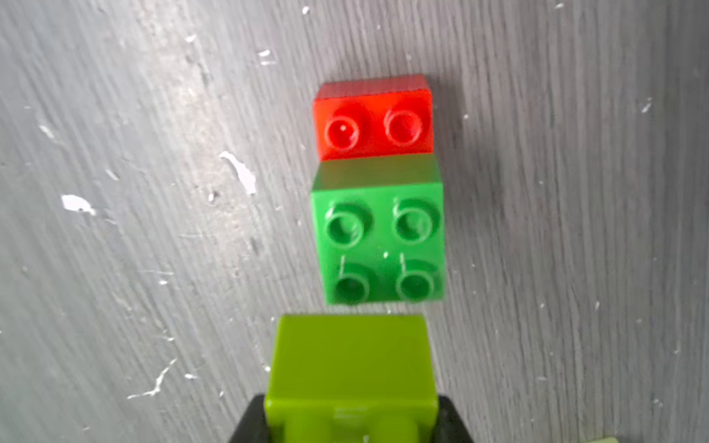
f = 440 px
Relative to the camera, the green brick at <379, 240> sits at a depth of 10.8 centimeters.
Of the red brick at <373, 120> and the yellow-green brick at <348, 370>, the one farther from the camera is the red brick.
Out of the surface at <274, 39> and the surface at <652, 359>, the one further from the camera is the surface at <652, 359>.
